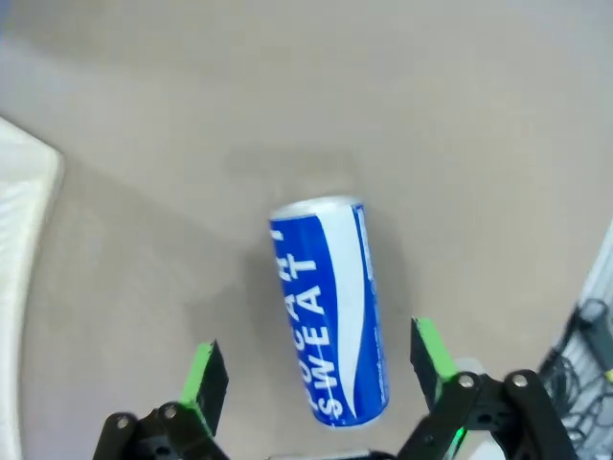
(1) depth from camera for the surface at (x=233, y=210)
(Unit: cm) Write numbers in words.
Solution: Eighteen centimetres
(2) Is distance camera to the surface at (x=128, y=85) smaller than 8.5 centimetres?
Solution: No
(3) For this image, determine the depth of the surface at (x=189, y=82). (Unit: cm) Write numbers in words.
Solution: Seventeen centimetres
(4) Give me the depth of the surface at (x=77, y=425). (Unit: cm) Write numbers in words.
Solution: Eighteen centimetres
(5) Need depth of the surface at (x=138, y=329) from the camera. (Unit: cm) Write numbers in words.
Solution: Eighteen centimetres
